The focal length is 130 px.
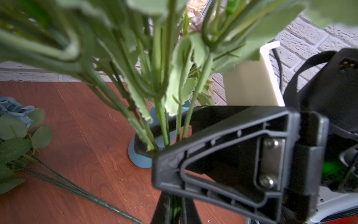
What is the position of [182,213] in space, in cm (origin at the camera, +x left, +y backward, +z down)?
(-0.4, -6.6, 4.8)

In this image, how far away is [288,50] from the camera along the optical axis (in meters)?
0.542

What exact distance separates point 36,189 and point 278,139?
0.371m

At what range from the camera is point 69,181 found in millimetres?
258

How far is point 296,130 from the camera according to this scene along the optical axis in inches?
3.08

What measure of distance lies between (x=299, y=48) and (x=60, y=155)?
2.897 ft

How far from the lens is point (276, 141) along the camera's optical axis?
0.241 ft

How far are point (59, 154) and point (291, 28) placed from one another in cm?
89.0

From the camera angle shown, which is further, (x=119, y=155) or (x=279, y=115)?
(x=119, y=155)

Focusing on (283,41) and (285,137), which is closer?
(285,137)

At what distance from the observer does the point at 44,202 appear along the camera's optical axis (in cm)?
22.5

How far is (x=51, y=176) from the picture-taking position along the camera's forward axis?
0.252 meters

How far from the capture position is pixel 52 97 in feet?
1.197

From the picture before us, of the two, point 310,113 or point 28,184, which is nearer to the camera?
point 310,113

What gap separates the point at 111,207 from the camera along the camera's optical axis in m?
0.266

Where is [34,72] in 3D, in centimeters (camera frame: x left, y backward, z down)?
(42.6, -37.9, -12.6)

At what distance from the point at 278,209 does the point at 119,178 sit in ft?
1.069

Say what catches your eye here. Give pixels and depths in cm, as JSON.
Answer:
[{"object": "blue vase", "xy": [139, 161], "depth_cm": 33.9}]
